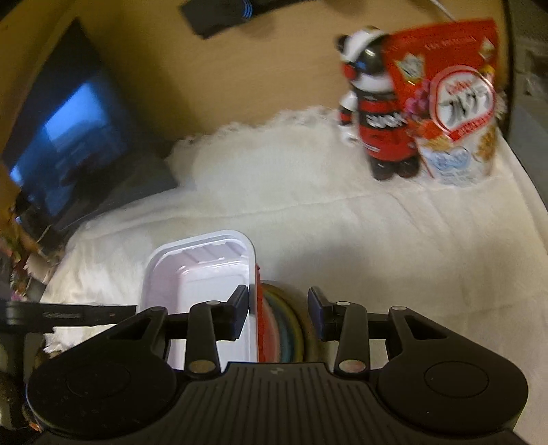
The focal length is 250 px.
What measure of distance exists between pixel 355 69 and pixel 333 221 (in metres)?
0.22

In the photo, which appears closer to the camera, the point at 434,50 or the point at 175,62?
the point at 434,50

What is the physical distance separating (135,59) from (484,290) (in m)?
0.70

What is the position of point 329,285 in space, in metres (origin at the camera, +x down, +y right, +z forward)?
(0.071, 0.070, 0.327)

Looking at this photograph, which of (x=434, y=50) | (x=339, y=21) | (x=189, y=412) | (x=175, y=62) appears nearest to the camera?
(x=189, y=412)

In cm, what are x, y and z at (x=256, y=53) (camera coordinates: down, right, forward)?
(-30.5, -3.4, 36.3)

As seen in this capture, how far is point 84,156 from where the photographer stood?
17.48 inches

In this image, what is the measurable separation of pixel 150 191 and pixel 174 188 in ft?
0.22

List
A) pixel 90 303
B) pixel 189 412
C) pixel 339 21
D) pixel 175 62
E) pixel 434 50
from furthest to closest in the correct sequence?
pixel 90 303, pixel 175 62, pixel 339 21, pixel 434 50, pixel 189 412

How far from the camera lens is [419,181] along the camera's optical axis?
1.192ft

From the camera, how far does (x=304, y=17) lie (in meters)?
0.30

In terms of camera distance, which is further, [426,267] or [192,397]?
[426,267]

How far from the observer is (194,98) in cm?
45.1

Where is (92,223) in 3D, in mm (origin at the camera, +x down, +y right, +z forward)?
(-23, -551, 625)

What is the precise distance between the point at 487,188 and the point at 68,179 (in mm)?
912

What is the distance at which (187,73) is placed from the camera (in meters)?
0.41

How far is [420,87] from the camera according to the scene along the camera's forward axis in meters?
0.24

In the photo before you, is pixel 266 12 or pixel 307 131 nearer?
pixel 266 12

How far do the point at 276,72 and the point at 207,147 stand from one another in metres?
0.21

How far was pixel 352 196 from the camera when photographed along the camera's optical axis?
0.40 meters

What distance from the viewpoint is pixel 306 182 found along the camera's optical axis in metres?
0.44

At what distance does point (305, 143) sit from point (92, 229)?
2.073 ft

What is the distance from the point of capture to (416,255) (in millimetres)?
299
